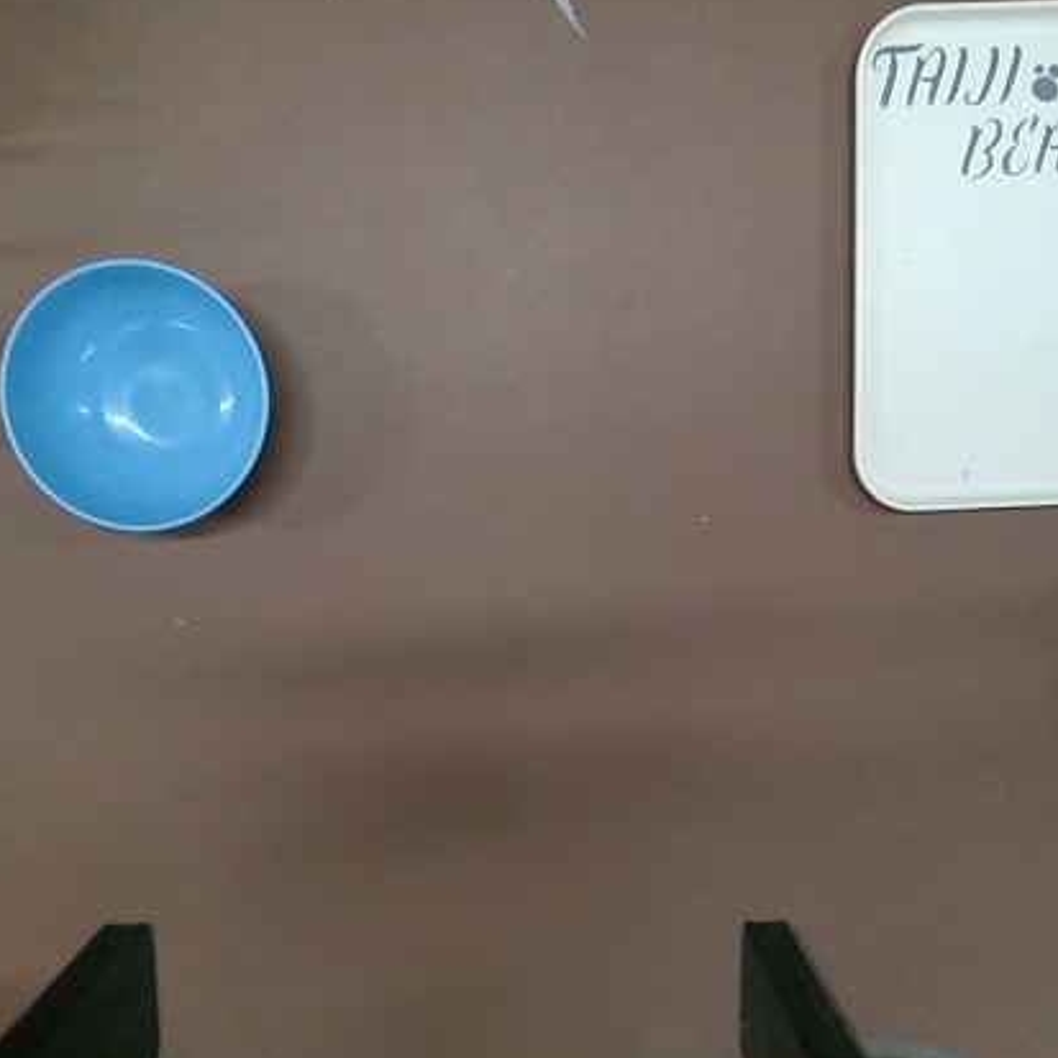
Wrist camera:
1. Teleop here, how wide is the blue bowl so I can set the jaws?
roughly 13.0 cm
